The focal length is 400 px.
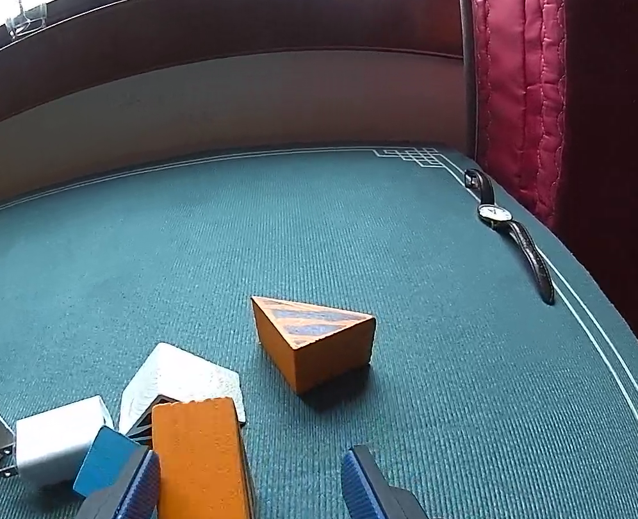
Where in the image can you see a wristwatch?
(508,227)

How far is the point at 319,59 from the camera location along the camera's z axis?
1.508 ft

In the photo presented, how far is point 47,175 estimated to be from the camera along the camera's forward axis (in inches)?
18.75

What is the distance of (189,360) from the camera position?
6.14 inches

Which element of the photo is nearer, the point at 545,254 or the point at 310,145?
the point at 545,254

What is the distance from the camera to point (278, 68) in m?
0.460

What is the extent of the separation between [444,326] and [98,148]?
496 millimetres

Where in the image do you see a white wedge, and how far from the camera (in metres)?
[181, 381], 0.144 metres

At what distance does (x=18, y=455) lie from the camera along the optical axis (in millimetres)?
106

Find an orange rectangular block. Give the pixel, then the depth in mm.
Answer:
(204,490), 98 mm

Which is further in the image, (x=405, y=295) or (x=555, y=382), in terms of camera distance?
(x=405, y=295)

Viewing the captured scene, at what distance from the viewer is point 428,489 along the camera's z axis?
127 mm

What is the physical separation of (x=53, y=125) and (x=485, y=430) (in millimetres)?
595

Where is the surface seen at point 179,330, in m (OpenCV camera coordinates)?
(-0.075, 0.037, 0.200)

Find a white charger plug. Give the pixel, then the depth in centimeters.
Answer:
(59,442), 11.5 centimeters

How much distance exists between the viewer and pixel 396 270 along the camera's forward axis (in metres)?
0.247

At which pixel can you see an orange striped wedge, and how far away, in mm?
(316, 343), 154 mm

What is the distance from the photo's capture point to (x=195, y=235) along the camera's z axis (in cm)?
28.8

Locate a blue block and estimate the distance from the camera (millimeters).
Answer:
(104, 461), 109 millimeters

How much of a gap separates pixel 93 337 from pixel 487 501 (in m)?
0.217

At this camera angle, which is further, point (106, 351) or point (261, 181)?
point (261, 181)

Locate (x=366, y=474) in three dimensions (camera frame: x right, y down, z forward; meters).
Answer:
(0.014, 0.055, 0.092)

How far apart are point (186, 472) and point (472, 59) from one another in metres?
0.475
